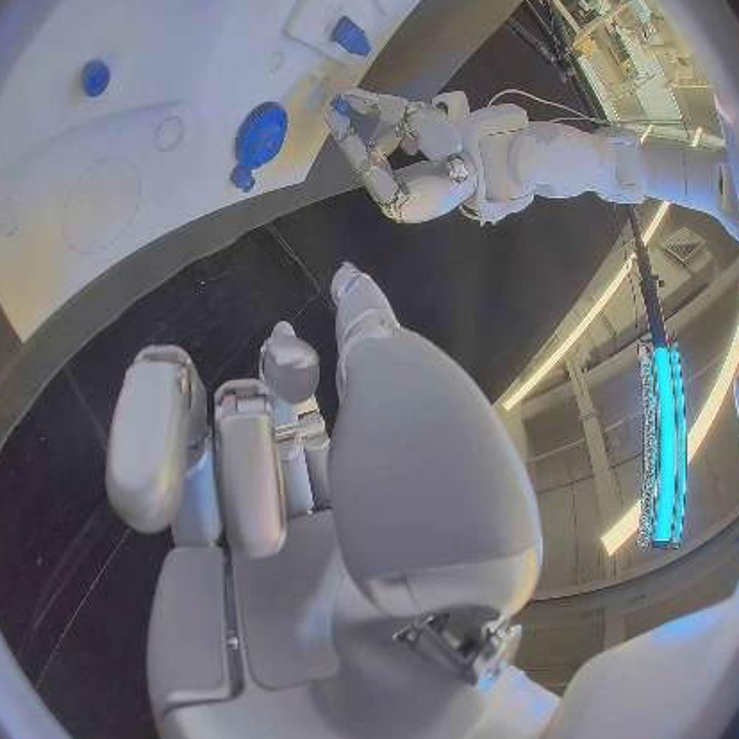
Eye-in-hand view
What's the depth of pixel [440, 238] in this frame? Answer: 81.5 centimeters
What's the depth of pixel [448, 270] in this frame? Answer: 87.2 centimeters
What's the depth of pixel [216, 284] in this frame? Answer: 68.4 centimeters
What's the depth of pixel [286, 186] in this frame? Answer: 31.8 centimeters
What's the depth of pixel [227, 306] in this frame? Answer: 69.9 centimeters
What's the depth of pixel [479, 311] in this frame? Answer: 94.3 centimeters
